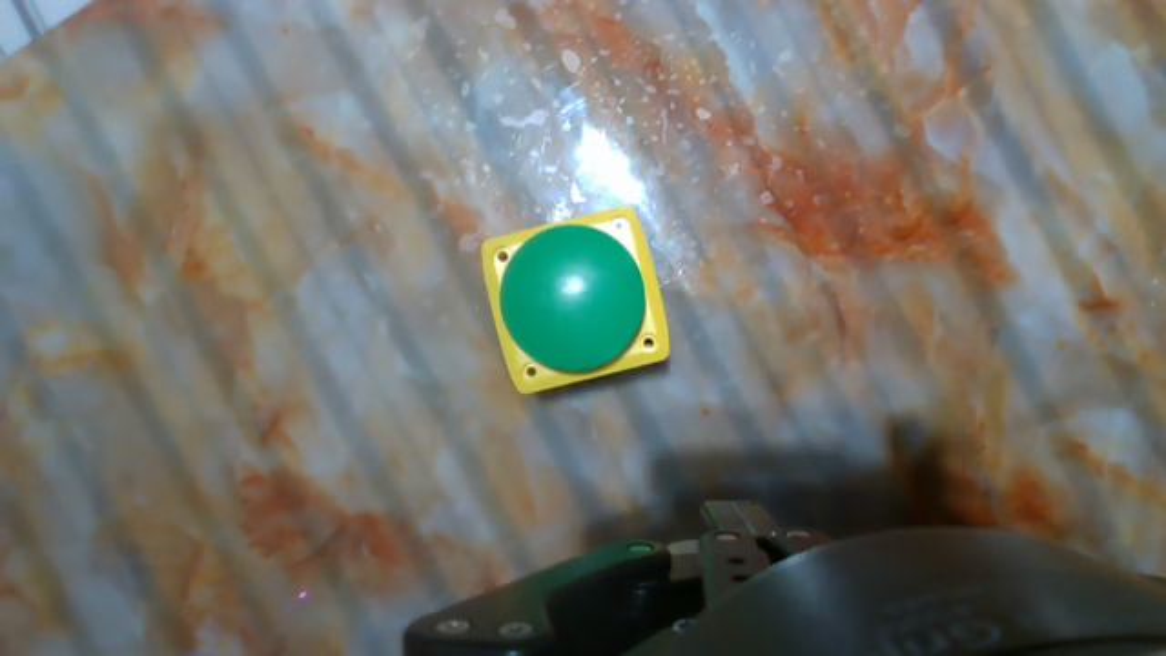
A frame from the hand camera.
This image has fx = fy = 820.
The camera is 42.6 centimetres above the work surface.
